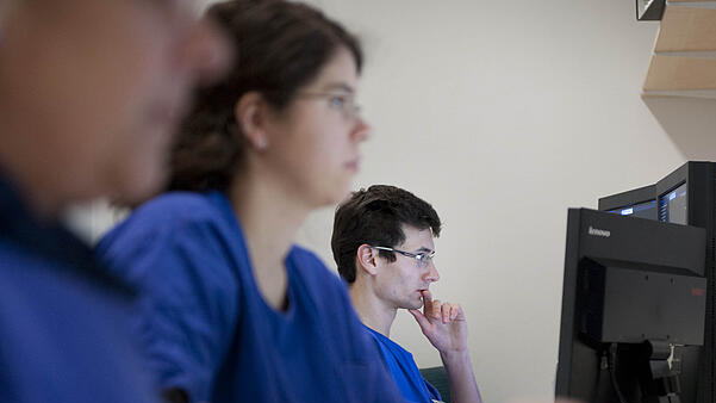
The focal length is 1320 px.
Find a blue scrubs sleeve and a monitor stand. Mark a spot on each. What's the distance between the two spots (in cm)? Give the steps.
Blue scrubs sleeve: at (179, 298), depth ≈ 133.9 cm
Monitor stand: at (657, 400), depth ≈ 189.8 cm
Offset across the image ≈ 59.1 cm
Depth offset = 189.8 - 133.9 = 55.9 cm
Distance = √(offset across the image² + depth offset²) = √(59.1² + 55.9²) = 81.3 cm
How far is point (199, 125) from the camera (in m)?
1.50
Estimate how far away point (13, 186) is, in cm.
100.2
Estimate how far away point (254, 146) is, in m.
1.48
